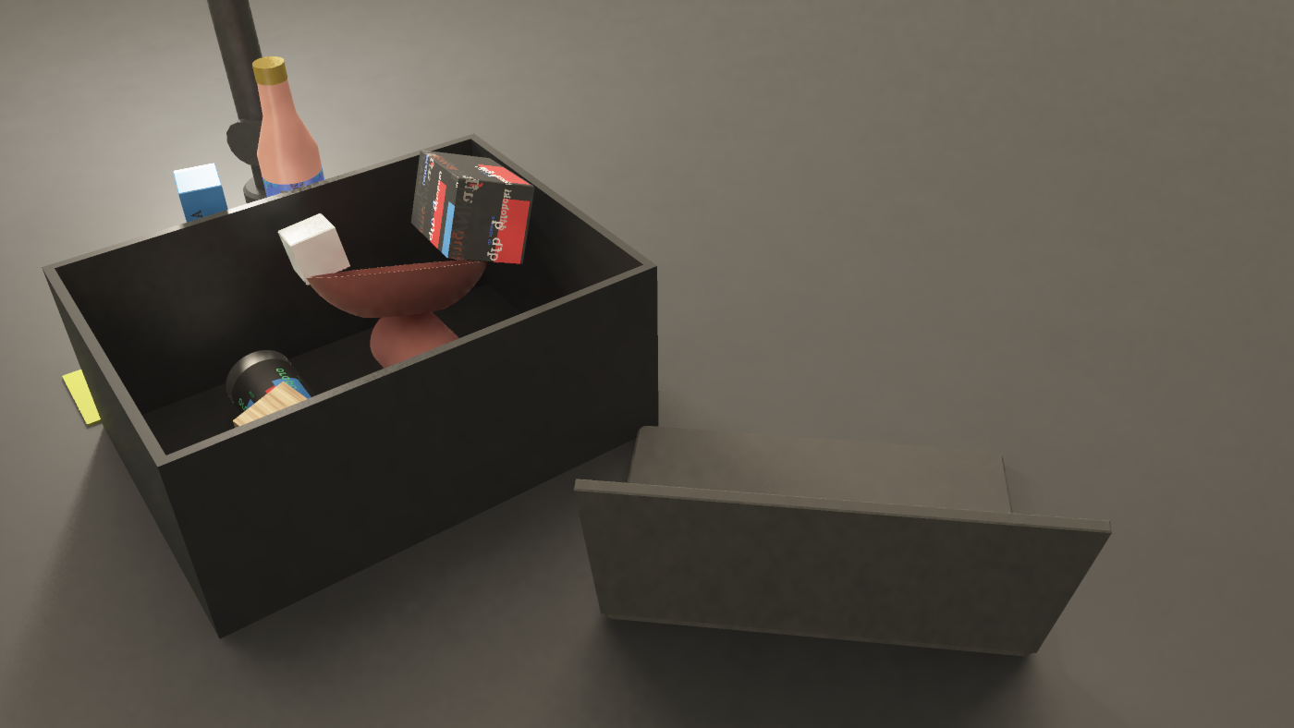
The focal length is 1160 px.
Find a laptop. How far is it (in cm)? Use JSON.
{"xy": [830, 542], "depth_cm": 71.5}
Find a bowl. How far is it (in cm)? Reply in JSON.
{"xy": [398, 287], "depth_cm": 91.9}
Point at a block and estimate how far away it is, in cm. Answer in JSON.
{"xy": [313, 248], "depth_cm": 100.0}
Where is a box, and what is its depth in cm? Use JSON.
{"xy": [471, 208], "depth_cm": 94.6}
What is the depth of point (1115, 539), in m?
0.919
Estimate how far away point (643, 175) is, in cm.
141.1
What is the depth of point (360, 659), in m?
0.834
